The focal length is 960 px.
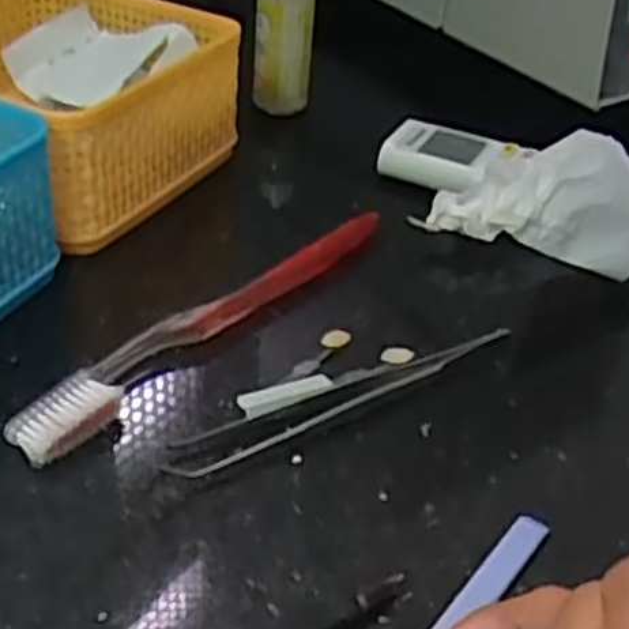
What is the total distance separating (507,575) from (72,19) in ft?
1.139

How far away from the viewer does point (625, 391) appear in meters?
0.350

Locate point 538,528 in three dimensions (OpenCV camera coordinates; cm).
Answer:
(6.7, 6.4, 29.1)

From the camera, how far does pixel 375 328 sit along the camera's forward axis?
1.214 feet

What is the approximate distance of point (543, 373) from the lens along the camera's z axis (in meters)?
0.354

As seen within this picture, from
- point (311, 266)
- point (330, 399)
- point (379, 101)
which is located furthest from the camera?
point (379, 101)

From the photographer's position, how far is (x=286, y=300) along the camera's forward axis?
1.238ft

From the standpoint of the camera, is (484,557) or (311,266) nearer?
(484,557)

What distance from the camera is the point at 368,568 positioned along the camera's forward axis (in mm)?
279

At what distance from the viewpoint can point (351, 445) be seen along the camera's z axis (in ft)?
1.042

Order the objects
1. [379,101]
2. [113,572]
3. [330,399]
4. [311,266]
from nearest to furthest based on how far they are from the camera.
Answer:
[113,572]
[330,399]
[311,266]
[379,101]

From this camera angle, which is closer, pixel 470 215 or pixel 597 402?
pixel 597 402

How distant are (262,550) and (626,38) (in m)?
0.383

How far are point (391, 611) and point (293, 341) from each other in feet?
0.386

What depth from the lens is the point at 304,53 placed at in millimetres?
541

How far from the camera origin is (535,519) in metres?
0.294

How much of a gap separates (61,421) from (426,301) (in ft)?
0.538

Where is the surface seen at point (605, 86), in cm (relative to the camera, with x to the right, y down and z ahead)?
(16.1, -12.6, 53.2)

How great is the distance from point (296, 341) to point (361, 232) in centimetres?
7.5

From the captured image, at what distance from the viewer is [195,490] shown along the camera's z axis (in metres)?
0.297

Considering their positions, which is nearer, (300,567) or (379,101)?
(300,567)

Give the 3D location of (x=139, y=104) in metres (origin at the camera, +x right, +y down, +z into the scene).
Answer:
(-0.071, -0.085, 0.385)

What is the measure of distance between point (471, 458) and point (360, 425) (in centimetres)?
3.8
